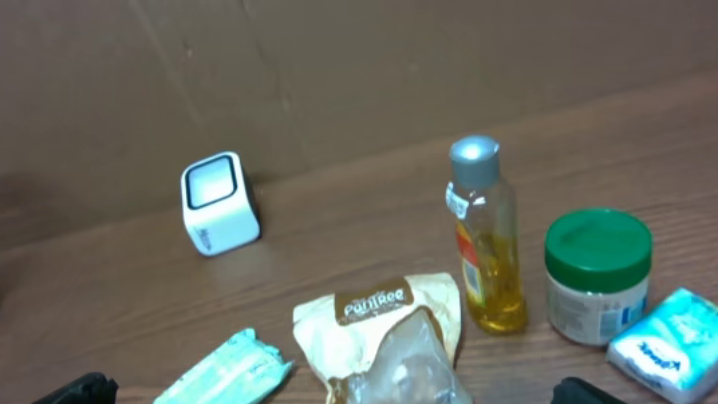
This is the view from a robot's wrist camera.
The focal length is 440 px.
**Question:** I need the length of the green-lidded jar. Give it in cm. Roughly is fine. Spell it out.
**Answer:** ten centimetres

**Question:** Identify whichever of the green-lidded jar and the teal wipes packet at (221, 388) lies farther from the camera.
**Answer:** the teal wipes packet

